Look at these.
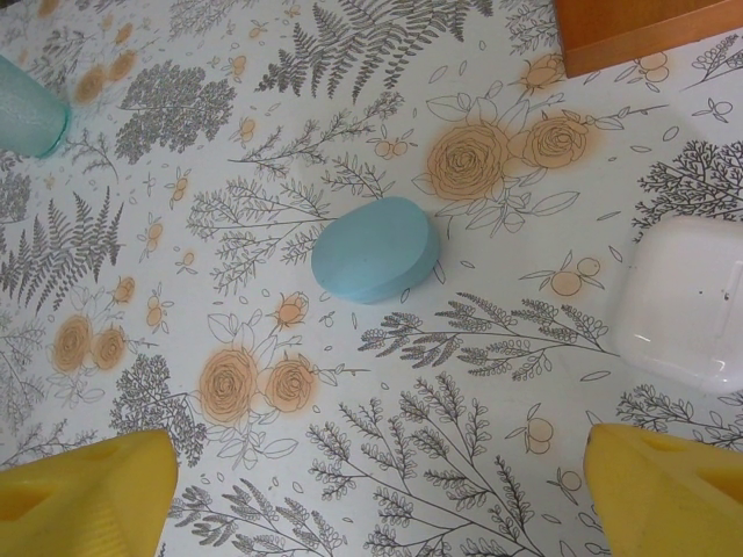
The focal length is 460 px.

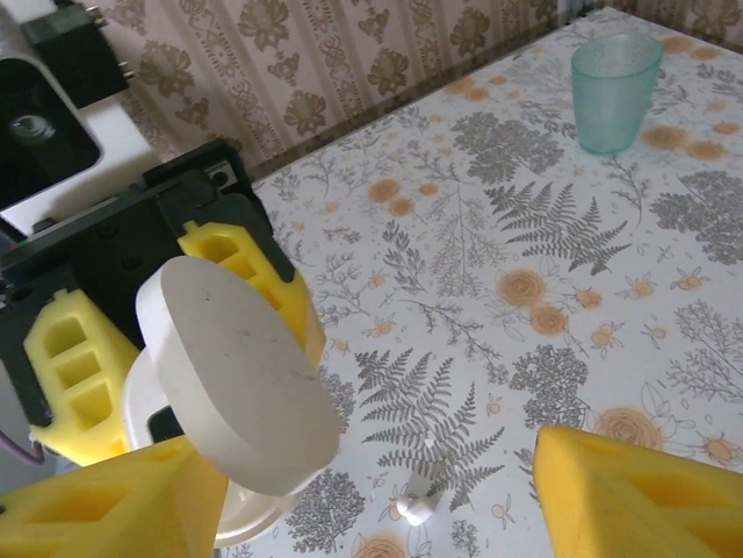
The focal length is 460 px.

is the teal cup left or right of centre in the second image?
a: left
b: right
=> b
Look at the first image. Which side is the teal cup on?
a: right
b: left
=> b
